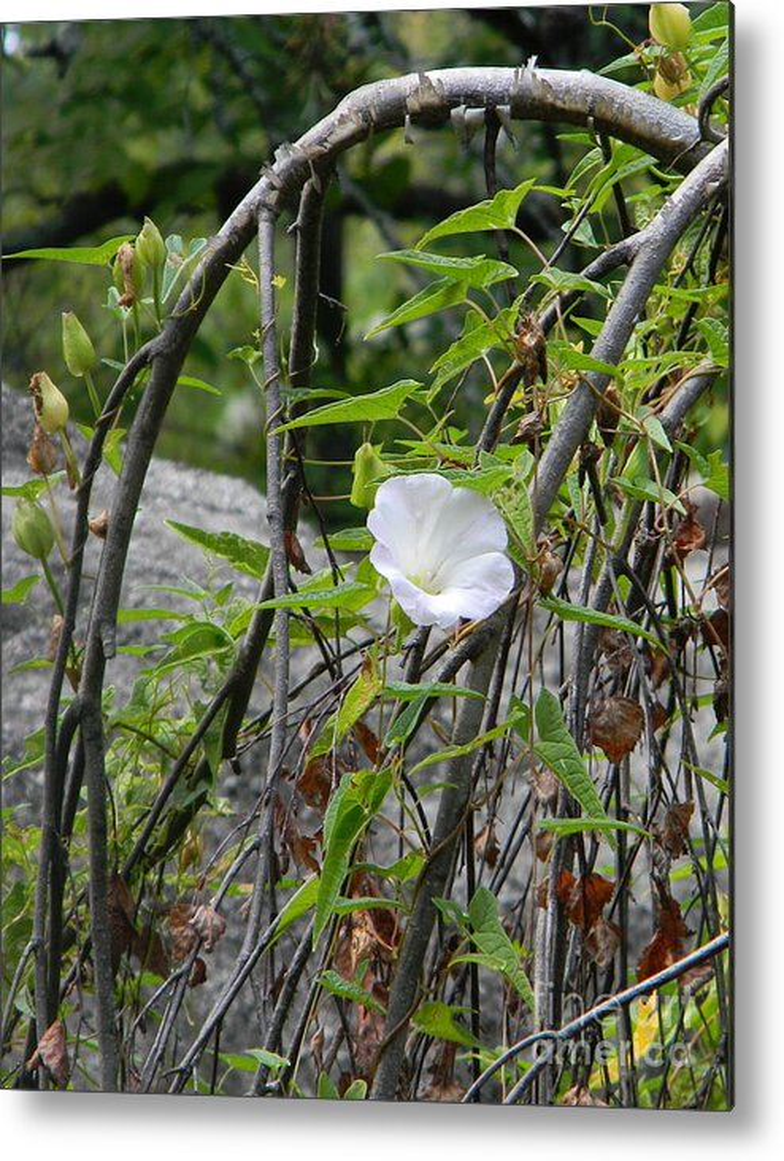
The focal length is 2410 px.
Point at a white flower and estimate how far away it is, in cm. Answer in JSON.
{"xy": [440, 550], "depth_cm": 78.2}
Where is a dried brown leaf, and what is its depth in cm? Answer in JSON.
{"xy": [119, 918], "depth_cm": 90.6}
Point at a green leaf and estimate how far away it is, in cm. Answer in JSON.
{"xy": [346, 834], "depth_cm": 77.6}
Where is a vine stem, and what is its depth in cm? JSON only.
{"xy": [432, 877], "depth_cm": 80.1}
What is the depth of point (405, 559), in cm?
78.6
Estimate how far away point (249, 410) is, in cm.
106.4
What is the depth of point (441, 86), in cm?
83.7
